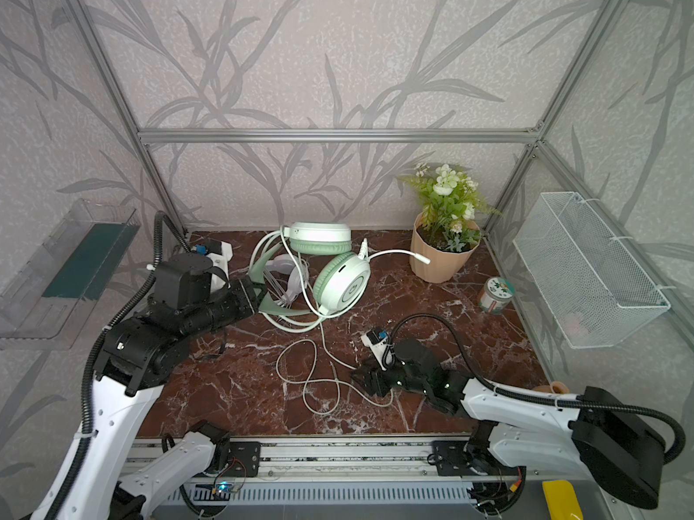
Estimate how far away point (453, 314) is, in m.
1.010
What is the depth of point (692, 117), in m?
0.597
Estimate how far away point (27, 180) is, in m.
0.623
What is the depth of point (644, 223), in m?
0.684
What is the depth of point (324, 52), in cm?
81.5
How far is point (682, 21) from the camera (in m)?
0.611
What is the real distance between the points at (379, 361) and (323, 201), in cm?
64.8
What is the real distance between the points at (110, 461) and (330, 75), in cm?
90.9
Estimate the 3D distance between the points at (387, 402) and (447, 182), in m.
0.629
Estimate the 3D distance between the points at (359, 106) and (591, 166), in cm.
61.6
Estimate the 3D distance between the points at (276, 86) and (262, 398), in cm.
83.8
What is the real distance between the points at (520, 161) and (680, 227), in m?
0.495
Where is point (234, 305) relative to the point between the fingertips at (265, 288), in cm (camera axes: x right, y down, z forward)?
-3.1, 1.8, -10.3
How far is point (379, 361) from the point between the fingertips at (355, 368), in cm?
11.0
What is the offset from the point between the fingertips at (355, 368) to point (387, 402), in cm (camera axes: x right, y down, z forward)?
8.4, 9.7, 2.0
